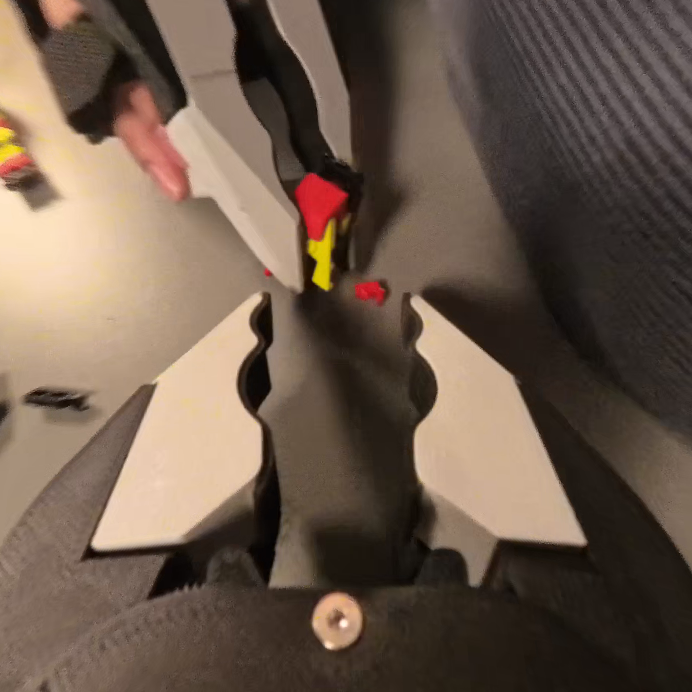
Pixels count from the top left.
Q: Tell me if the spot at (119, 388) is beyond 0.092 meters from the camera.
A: Yes.
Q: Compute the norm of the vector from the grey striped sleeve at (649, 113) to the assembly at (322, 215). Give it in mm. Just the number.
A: 92
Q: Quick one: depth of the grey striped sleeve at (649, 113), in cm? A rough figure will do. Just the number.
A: 11
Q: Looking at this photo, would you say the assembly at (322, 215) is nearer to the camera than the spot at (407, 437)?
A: Yes.
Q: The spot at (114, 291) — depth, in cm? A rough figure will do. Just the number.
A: 18
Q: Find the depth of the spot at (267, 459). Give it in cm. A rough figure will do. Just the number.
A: 8
